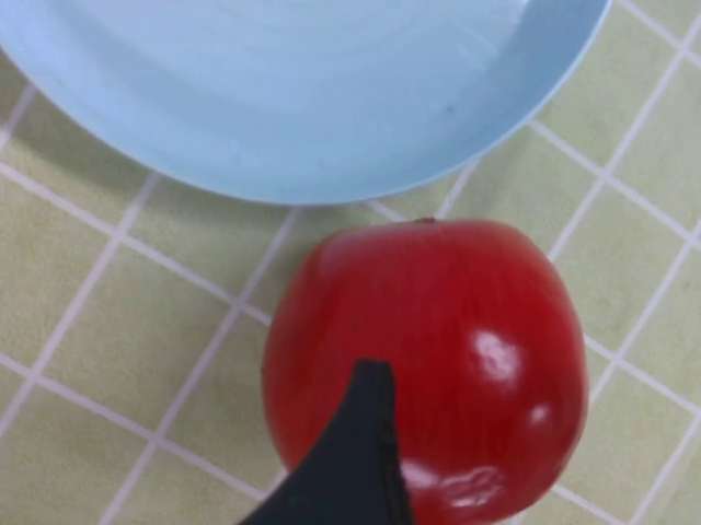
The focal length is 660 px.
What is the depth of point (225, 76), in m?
0.187
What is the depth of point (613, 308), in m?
0.219
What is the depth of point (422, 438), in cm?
13.6
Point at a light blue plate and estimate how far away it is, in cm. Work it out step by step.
Pixel: (295, 88)
Edge pixels: (54, 102), (543, 102)
Span in pixels = 543 - 54 = 489 px
Real span ≈ 13.0 cm
Distance = focal length * real span / span in pixels = 660 * 13.0 / 489 = 17.5 cm
